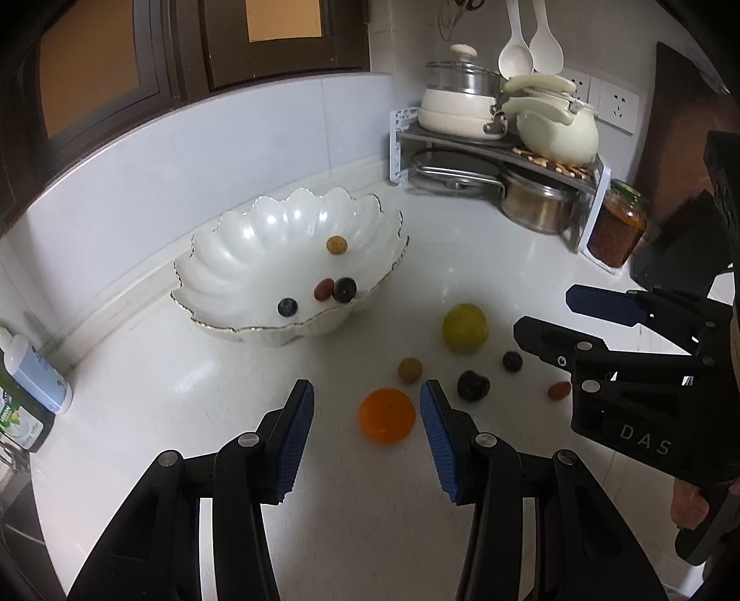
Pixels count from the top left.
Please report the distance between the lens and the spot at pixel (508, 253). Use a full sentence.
The estimated depth of the spot at pixel (508, 253) from the camera is 391 mm.
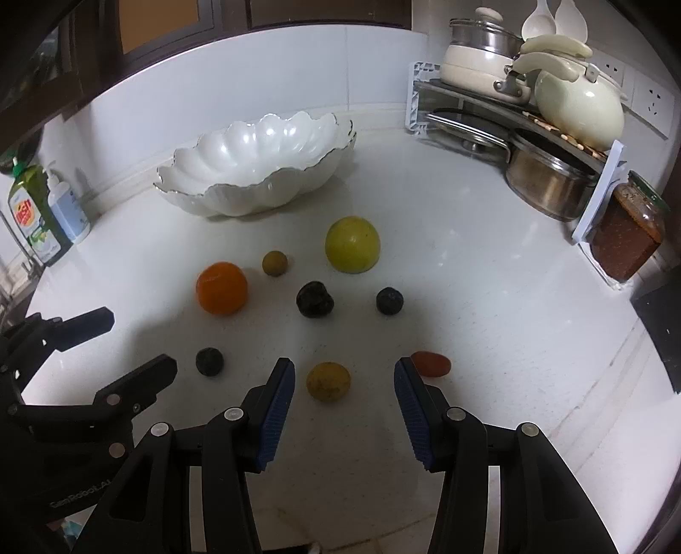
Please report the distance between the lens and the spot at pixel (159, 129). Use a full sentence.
The estimated depth of the spot at pixel (159, 129) from the camera is 334 mm.
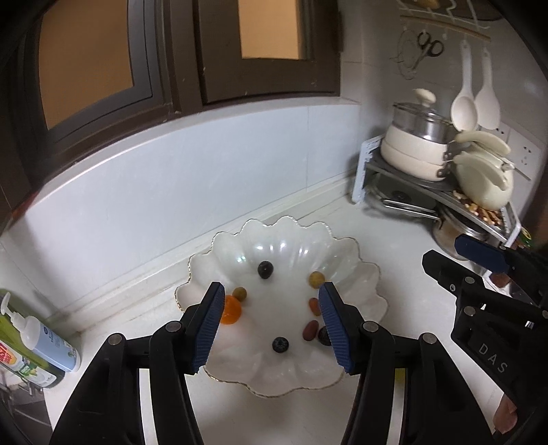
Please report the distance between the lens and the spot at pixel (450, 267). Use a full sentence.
The estimated depth of the spot at pixel (450, 267) from the camera is 99 mm.
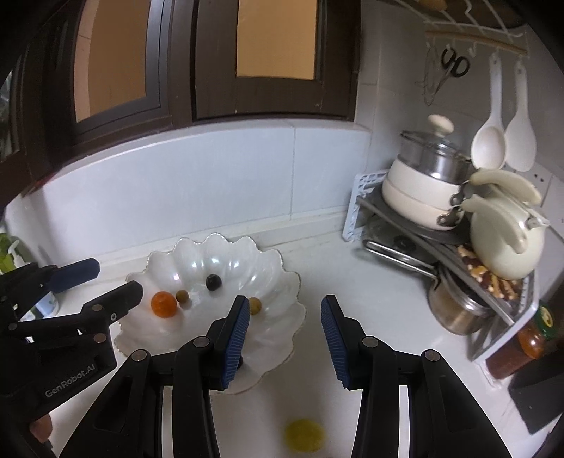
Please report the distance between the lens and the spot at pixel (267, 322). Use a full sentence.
The estimated depth of the spot at pixel (267, 322) from the camera is 310 mm.
